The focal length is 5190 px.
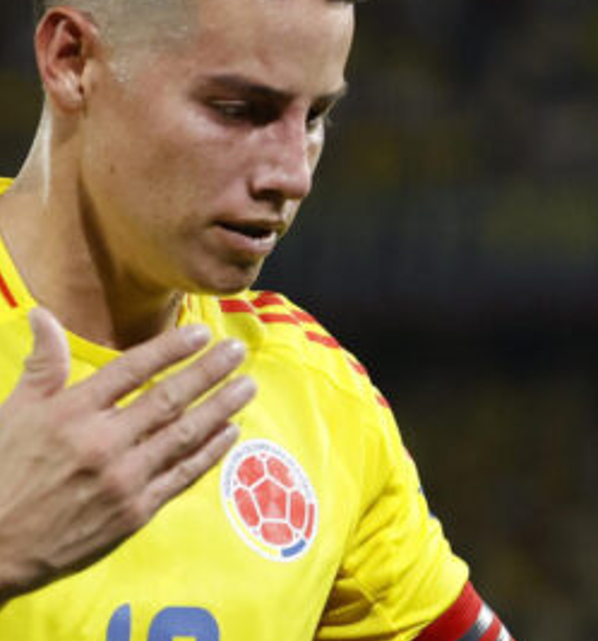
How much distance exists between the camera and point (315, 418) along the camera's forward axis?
6.30m

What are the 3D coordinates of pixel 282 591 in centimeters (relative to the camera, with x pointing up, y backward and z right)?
(-31, -597, -2)

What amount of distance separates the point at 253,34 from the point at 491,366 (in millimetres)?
25923

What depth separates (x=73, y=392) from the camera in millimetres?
4819

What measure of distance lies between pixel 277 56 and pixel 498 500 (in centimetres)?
2635

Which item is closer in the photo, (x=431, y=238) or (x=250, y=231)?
(x=250, y=231)

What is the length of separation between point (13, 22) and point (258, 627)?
26.2 m

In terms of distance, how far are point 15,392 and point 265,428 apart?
1.34 meters

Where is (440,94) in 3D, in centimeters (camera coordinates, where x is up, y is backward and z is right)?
(135, -3120, 85)

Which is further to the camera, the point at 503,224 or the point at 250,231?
the point at 503,224

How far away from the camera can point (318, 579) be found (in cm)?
610

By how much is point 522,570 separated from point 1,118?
13.8ft

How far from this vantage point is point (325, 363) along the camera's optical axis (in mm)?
6473

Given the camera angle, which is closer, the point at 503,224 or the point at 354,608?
the point at 354,608

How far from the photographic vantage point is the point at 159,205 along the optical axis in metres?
5.74

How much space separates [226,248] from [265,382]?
1.88 feet

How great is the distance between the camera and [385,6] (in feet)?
104

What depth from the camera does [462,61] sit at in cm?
3155

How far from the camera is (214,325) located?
20.9ft

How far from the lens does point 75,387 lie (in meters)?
4.84

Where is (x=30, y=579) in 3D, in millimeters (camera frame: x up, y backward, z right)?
(-236, -4722, -245)
